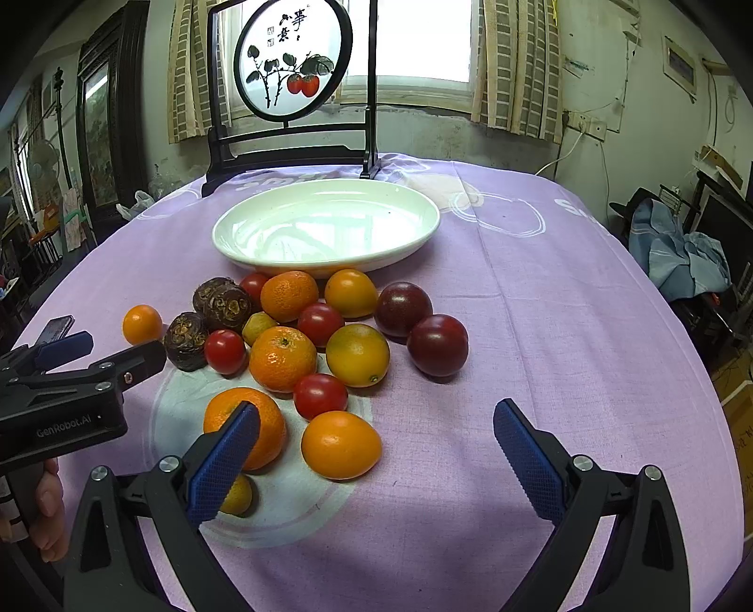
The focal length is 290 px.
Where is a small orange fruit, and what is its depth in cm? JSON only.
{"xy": [288, 292], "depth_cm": 19.7}
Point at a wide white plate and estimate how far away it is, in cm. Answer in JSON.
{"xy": [320, 228], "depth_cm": 32.9}
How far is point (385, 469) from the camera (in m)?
0.140
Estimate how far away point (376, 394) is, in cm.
17.7
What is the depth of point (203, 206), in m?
0.413
